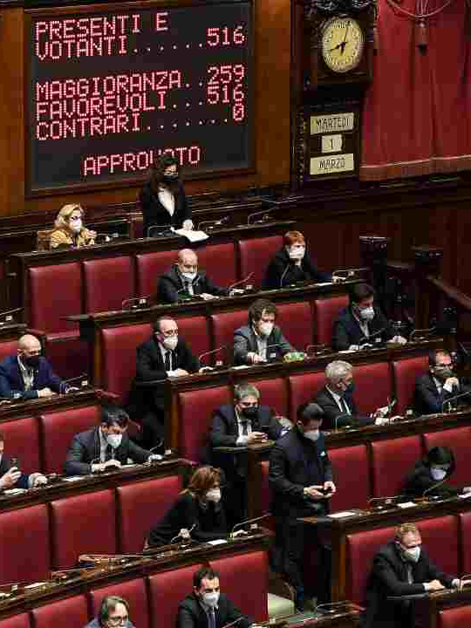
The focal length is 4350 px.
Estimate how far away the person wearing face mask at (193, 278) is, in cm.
1867.2
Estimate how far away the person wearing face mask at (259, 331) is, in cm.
1792.2
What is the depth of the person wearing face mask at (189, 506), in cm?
1533.6
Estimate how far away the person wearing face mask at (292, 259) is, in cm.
1940.6
